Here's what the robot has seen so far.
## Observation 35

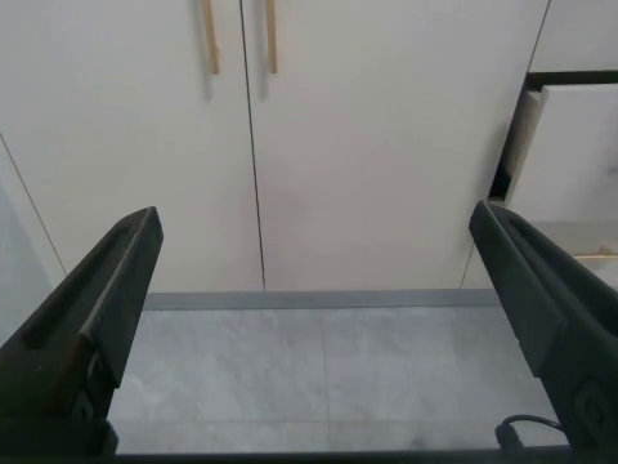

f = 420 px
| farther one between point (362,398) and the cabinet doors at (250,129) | point (362,398) |
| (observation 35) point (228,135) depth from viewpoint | 68 cm |
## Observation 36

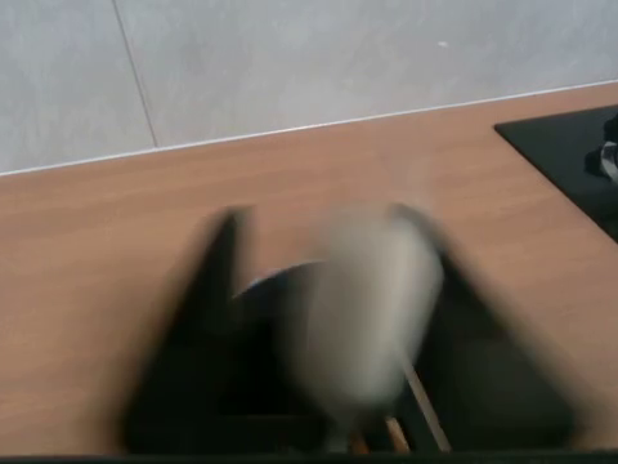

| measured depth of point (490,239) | 45 cm |
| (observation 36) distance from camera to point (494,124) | 63 cm |
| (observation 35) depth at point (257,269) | 87 cm |
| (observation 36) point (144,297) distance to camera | 43 cm |
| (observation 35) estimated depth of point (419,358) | 93 cm |
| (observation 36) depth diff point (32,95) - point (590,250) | 9 cm |
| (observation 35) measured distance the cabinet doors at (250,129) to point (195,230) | 24 cm |
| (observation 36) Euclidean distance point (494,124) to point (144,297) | 53 cm |
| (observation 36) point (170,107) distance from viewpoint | 60 cm |
